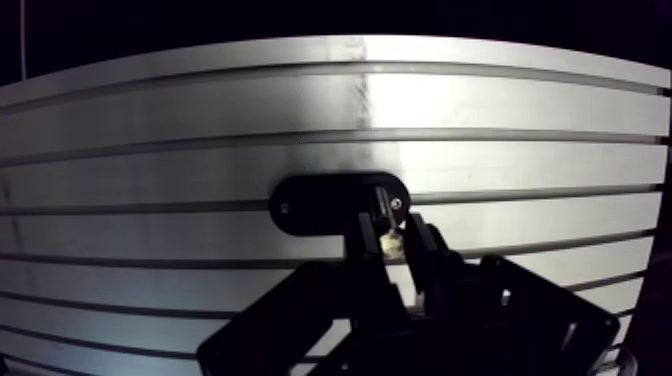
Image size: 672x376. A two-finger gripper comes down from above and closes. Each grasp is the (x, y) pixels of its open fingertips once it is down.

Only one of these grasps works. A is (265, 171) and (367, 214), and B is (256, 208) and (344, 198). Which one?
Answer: A

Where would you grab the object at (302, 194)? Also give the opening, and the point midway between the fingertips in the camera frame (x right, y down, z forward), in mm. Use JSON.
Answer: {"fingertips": [[257, 184], [372, 208]], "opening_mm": 88, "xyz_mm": [-4, 4, 286]}

